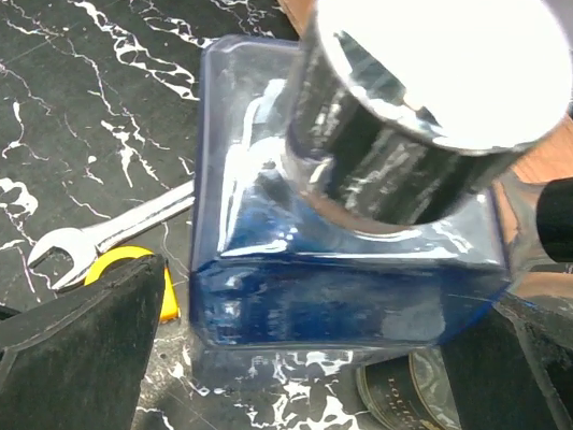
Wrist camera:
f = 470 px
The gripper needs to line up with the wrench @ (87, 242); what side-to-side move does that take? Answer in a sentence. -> I need to move sideways to line up with the wrench @ (87, 242), and the move is 15.1 centimetres left.
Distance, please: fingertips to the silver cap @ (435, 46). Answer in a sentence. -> Distance from the claw tips to the silver cap @ (435, 46) is estimated at 10.4 centimetres.
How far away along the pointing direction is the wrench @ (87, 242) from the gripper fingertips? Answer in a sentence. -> The approach depth from the fingertips to the wrench @ (87, 242) is about 11.3 centimetres.
